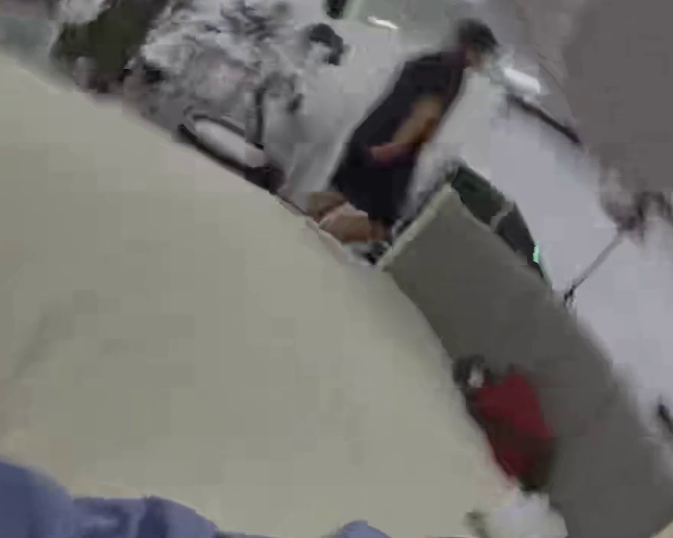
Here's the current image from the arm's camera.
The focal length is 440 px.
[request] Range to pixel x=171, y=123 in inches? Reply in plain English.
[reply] Roughly 115.6 inches from the viewpoint.
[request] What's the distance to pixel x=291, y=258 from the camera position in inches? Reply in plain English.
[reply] About 31.5 inches from the camera.
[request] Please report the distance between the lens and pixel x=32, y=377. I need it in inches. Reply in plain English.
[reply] 7.6 inches or so.
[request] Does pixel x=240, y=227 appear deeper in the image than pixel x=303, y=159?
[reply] no
